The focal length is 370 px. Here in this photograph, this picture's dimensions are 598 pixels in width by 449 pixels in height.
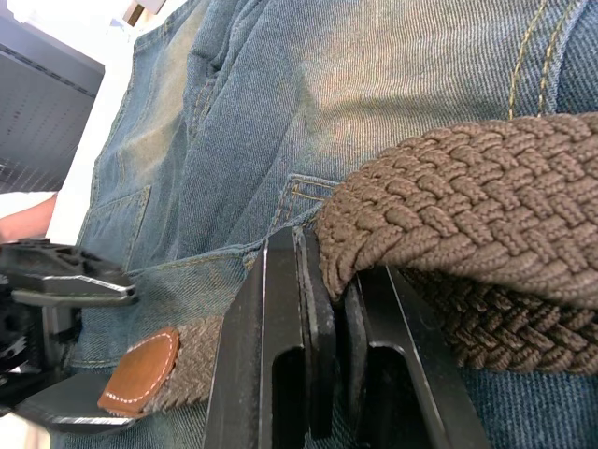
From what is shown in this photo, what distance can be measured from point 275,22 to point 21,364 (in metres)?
0.184

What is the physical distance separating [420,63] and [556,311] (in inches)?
3.24

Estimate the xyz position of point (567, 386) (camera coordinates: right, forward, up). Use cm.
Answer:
(5.2, 6.8, -3.1)

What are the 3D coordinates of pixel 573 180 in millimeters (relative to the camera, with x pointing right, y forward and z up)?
(44, 57, 6)

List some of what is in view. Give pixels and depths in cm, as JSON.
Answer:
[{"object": "braided strap", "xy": [448, 207], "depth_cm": 5.9}]

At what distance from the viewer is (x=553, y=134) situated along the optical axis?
0.062 metres

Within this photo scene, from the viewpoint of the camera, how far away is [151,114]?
0.983 feet

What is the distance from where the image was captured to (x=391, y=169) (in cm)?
7.0

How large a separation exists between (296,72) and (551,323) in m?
0.131

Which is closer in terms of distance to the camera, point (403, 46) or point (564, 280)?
point (564, 280)

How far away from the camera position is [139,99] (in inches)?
13.75

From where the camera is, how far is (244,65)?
16.9 centimetres

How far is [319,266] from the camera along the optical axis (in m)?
0.070

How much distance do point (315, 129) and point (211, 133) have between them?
5.1 centimetres

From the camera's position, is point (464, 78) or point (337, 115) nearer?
point (464, 78)

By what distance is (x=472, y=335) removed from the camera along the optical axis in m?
0.075

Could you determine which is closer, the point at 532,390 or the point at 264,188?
the point at 532,390

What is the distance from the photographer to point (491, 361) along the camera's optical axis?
72 millimetres
